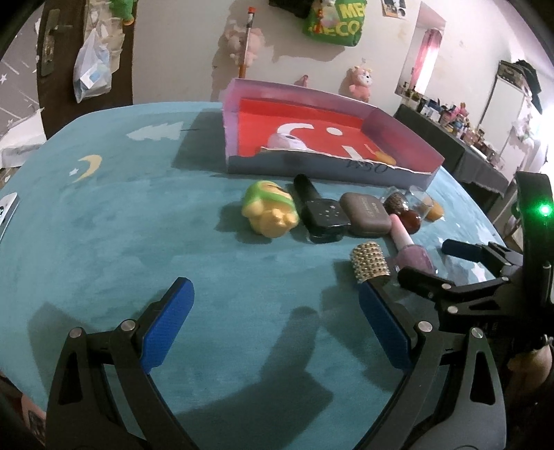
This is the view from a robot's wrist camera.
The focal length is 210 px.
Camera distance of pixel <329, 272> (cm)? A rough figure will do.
15

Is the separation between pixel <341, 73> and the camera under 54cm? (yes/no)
no

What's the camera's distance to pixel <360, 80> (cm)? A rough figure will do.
103

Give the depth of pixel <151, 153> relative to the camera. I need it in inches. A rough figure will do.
9

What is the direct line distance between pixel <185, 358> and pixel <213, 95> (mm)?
1338

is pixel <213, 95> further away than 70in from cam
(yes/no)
no

